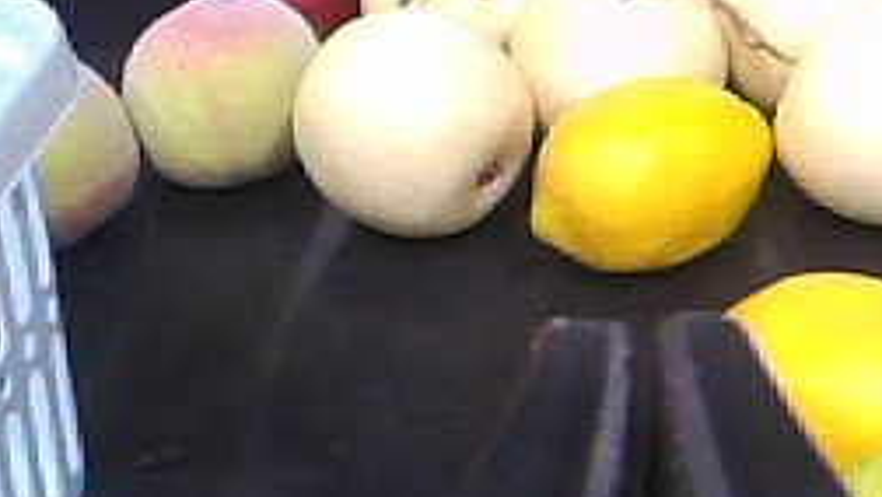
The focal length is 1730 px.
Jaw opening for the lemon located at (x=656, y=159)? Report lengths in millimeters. Probably around 79 mm.
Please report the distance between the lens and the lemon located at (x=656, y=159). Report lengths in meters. Estimated at 0.579 m.
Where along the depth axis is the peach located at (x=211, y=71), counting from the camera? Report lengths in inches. Roughly 25.7 in from the viewpoint.
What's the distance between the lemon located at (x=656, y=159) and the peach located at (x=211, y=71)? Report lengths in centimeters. roughly 18.3 cm
